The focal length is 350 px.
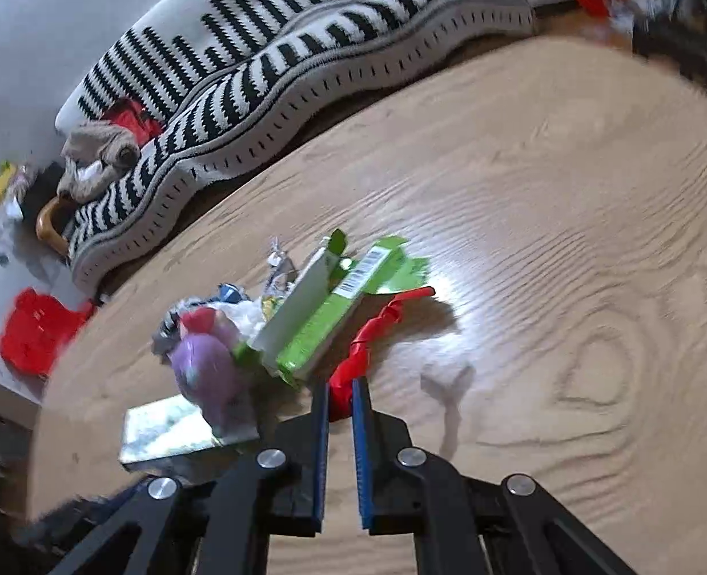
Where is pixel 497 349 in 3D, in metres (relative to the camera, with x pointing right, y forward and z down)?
(0.080, 0.180, 0.033)

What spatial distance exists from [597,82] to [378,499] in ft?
1.32

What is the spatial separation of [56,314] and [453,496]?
1.51 m

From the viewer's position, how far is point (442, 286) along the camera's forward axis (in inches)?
8.60

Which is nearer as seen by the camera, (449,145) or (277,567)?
(277,567)

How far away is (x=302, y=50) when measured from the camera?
0.70m

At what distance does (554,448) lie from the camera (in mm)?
137

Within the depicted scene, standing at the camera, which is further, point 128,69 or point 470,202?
point 128,69

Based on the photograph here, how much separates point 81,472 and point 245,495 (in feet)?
1.49

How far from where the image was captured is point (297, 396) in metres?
0.22

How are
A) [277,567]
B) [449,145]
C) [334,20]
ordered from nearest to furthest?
[277,567]
[449,145]
[334,20]

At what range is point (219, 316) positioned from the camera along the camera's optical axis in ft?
0.67

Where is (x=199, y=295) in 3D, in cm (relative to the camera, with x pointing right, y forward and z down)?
(-16.6, 35.2, 0.8)

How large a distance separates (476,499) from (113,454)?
15.41 inches

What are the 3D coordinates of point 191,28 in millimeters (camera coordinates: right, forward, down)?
(-587, 938, -978)

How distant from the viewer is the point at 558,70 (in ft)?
0.94

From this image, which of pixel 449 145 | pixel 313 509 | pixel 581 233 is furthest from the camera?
pixel 449 145

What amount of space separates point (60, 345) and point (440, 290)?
1.41m

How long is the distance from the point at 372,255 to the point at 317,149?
0.24 metres

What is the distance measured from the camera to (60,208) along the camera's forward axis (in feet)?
3.10

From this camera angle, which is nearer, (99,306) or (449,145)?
(449,145)

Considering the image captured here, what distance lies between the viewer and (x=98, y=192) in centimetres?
92.1

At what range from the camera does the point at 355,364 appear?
0.13m
